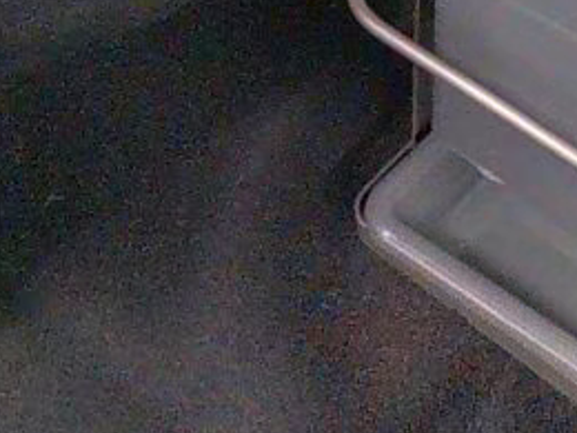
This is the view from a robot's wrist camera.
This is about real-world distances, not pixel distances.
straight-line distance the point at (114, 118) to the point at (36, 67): 32 millimetres
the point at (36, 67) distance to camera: 268 millimetres
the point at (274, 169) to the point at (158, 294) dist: 46 millimetres
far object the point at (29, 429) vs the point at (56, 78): the point at (56, 78)
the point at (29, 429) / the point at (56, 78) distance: 105 millimetres
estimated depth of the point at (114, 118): 255 millimetres
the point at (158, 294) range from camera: 226 millimetres
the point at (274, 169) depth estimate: 241 millimetres
